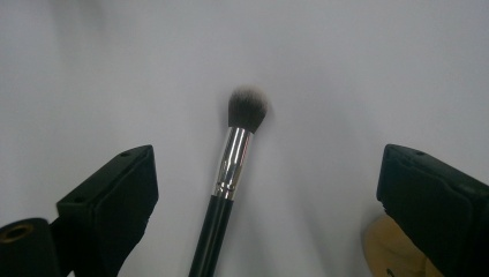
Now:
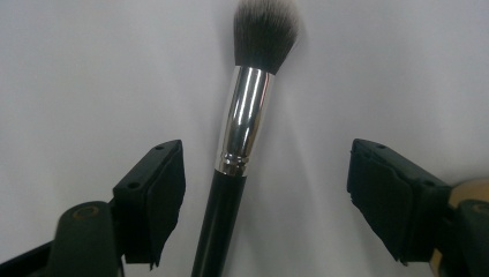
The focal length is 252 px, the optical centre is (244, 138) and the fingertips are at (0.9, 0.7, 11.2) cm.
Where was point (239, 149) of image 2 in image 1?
[229, 179]
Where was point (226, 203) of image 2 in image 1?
[218, 220]
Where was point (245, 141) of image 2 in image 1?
[233, 174]
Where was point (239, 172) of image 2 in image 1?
[228, 196]
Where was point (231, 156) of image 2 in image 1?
[223, 185]
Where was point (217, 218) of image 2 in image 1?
[211, 232]
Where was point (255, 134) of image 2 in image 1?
[240, 170]
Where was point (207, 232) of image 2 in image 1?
[202, 244]
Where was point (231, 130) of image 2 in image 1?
[223, 167]
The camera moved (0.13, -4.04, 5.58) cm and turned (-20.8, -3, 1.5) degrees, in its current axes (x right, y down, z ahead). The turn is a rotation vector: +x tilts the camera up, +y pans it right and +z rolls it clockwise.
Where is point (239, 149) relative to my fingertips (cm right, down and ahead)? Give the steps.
Match in image 1: (229, 179)
Lens distortion: small
Without the rotation = (229, 179) rotated by (20.8, 3, -1.5) degrees = (242, 87)
Shift in y = 87 - 149 = -62 px
Pixels from centre = 87 - 138 = -51 px
Depth = (focal length * move down - pixels from centre * move ahead) / shift = (252 * (-4.04) - (-51) * 5.58) / (-62) = (-1018.08 - (-284.58)) / (-62) = -733.5 / (-62) = 11.8 cm
Right of the camera = (x - centre x) * depth / focal length = (239 - 244) * 11.8 / 252 = -0.2 cm
Down from the camera = (y - centre y) * depth / focal length = (149 - 138) * 11.8 / 252 = 0.5 cm
Offset = (right, down, depth) - fingertips = (-0.2, 0.5, 11.8) - (0.9, 0.7, 11.2) = (-1.1, -0.2, 0.6) cm
Between the fingers? maybe
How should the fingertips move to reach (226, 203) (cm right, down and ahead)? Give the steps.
Match in image 1: (218, 220)
Lens distortion: small
Without the rotation = (218, 220) rotated by (20.8, 3, -1.5) degrees = (233, 126)
Shift in y = 126 - 203 = -77 px
Pixels from centre = 126 - 138 = -12 px
Depth = (focal length * move down - pixels from centre * move ahead) / shift = (252 * (-4.04) - (-12) * 5.58) / (-77) = (-1018.08 - (-66.96)) / (-77) = -951.12 / (-77) = 12.4 cm
Right of the camera = (x - centre x) * depth / focal length = (226 - 244) * 12.4 / 252 = -0.9 cm
Down from the camera = (y - centre y) * depth / focal length = (203 - 138) * 12.4 / 252 = 3.2 cm
Offset = (right, down, depth) - fingertips = (-0.9, 3.2, 12.4) - (0.9, 0.7, 11.2) = (-1.8, 2.5, 1.2) cm
Between the fingers? no
